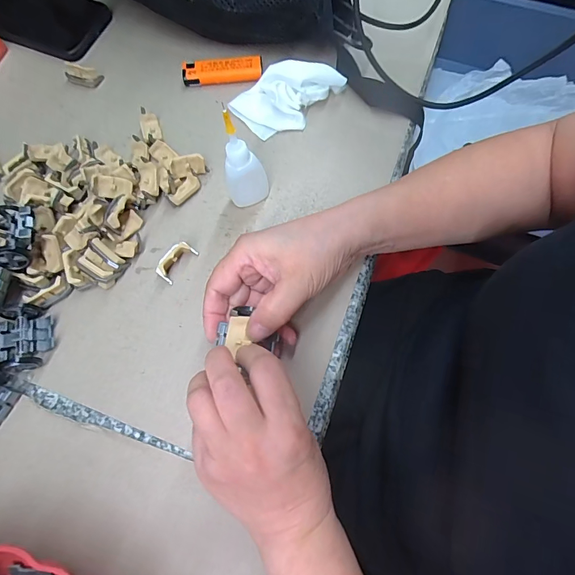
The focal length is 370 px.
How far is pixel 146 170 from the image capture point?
1.090ft

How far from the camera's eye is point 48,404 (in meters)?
0.29

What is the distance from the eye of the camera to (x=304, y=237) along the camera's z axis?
0.25 m

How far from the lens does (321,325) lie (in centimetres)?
29.9

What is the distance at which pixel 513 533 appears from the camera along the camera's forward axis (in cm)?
16.8

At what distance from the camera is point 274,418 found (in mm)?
196

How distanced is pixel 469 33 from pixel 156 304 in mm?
722

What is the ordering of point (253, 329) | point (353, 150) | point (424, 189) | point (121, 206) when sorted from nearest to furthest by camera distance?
point (253, 329)
point (424, 189)
point (121, 206)
point (353, 150)

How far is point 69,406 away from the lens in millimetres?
287

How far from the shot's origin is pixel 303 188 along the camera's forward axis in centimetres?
34.1

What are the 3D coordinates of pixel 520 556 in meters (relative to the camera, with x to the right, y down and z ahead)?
(0.100, 0.116, 0.161)

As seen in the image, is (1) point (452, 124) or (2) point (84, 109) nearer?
(2) point (84, 109)

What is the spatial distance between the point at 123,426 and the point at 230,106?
30.3 centimetres

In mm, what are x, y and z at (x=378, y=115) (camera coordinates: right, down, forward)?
(88, -166, 360)

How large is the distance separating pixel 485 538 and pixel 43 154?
438mm

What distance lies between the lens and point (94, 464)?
0.27 metres

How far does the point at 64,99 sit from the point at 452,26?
0.65m

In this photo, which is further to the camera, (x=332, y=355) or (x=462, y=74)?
(x=462, y=74)

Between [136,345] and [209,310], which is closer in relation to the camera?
[209,310]

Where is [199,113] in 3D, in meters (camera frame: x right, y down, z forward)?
(-0.089, -0.176, 0.378)

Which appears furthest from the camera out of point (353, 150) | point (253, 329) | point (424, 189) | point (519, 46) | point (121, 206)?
point (519, 46)

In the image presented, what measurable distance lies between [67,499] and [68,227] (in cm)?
21.3

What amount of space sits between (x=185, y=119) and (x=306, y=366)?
10.73 inches
